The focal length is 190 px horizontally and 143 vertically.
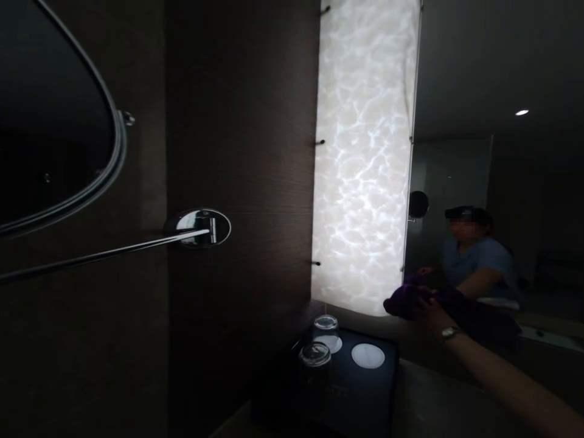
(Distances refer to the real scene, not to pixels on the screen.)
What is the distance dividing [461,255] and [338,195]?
0.866 m

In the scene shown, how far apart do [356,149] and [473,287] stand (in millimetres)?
708

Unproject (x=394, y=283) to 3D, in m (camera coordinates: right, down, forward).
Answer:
(0.272, 0.231, 0.470)

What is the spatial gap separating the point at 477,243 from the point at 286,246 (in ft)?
3.018

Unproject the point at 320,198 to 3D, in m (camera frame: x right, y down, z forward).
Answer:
(0.086, -0.081, 0.576)

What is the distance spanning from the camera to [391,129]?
0.432 meters

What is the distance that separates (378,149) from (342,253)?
15.07 inches

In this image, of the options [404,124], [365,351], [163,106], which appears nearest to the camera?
[163,106]

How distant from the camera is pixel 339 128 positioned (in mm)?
518

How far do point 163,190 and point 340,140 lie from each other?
16.94 inches

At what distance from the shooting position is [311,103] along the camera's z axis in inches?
21.82

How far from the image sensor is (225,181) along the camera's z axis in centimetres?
41.0

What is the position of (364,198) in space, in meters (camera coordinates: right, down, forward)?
(0.186, -0.070, 0.473)

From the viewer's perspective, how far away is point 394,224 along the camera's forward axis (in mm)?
450

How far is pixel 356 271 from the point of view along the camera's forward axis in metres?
0.503

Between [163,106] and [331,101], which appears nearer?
[163,106]

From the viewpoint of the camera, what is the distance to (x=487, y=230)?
733 millimetres

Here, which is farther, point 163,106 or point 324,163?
point 324,163

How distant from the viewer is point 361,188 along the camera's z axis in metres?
0.486

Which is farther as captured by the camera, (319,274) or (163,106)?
(319,274)

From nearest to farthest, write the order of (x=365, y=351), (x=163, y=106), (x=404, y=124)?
(x=163, y=106) → (x=404, y=124) → (x=365, y=351)

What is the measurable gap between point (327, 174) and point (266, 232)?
0.918 ft

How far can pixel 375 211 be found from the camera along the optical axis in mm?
458
